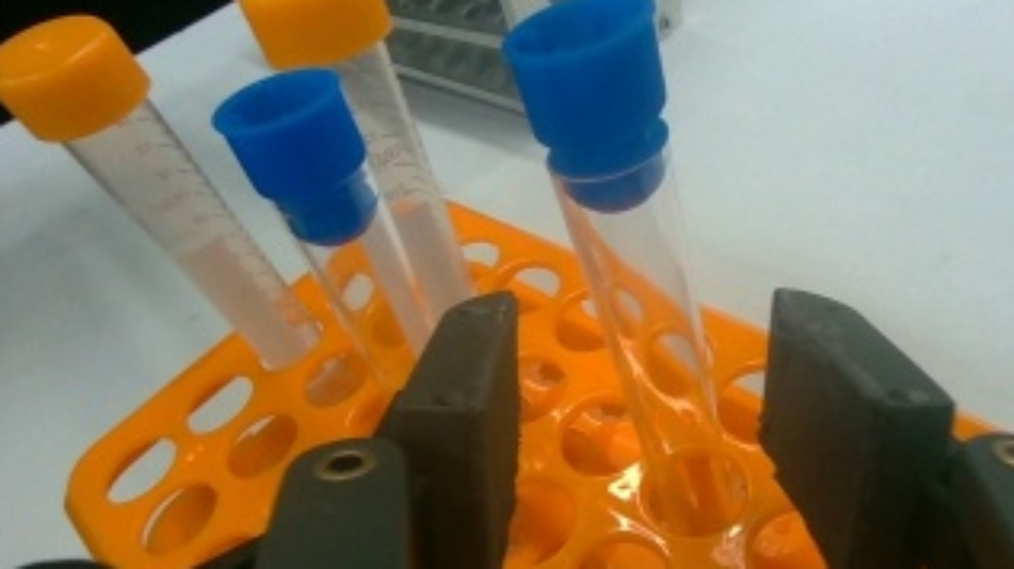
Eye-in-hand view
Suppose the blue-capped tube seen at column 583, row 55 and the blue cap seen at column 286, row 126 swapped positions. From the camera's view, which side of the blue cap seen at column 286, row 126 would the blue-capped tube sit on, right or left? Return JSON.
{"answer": "left"}
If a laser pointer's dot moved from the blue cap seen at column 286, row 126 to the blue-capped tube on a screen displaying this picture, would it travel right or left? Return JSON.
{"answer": "right"}
